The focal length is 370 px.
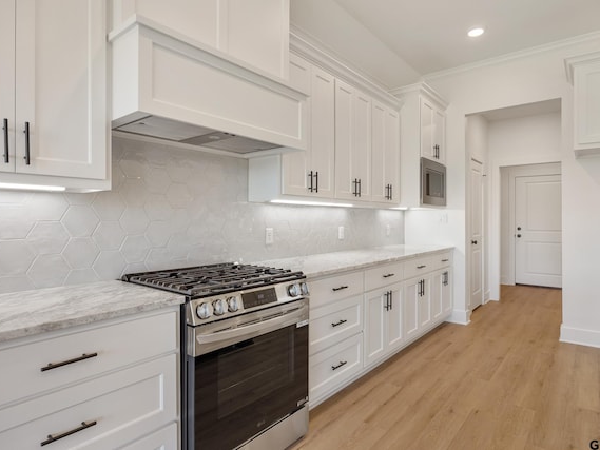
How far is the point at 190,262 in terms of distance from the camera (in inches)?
89.8

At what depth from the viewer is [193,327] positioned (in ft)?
5.00

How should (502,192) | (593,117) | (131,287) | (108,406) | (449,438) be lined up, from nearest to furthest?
(108,406) → (131,287) → (449,438) → (593,117) → (502,192)

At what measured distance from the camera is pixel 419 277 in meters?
3.49

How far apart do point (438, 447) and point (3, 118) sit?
8.25 feet

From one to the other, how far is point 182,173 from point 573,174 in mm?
3713

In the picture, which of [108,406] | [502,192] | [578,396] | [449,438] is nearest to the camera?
[108,406]

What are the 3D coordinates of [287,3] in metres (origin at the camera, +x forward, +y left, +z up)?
(2.23, 0.08, 1.34)

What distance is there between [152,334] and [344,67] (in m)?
2.47

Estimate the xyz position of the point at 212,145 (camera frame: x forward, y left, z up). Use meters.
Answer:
(2.25, 0.53, 0.48)

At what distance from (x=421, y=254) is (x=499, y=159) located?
3073 millimetres

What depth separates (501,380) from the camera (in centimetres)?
282

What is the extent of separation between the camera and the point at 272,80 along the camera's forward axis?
2028 mm

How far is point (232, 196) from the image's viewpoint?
2526 millimetres

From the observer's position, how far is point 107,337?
132 centimetres

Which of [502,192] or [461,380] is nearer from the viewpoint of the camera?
[461,380]

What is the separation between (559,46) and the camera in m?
3.74

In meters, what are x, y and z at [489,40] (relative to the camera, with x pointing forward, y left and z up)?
(3.68, -1.91, 1.85)

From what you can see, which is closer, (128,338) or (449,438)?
(128,338)

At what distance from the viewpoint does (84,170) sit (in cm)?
152

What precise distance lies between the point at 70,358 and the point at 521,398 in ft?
9.04

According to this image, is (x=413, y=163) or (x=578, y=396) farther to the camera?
(x=413, y=163)

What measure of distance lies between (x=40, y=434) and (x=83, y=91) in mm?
1265
